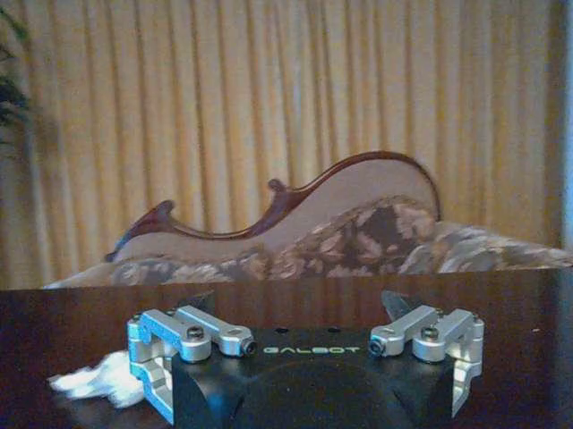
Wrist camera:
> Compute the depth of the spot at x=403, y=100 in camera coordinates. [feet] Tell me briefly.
It's 7.3 ft away.
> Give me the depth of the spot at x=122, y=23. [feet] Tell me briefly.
Roughly 7.2 ft.
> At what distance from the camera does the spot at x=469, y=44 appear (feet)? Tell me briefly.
Its depth is about 7.1 ft.
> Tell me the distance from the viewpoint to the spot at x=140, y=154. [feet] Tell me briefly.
Roughly 7.5 ft from the viewpoint.
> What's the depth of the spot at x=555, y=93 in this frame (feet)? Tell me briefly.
It's roughly 7.0 ft from the lens.
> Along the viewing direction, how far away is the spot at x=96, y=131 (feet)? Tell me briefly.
It's roughly 7.5 ft from the lens.
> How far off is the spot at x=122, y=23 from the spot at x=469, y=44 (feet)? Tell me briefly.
Looks like 7.2 ft.
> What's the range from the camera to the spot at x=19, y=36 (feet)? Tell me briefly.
I'd estimate 5.9 ft.
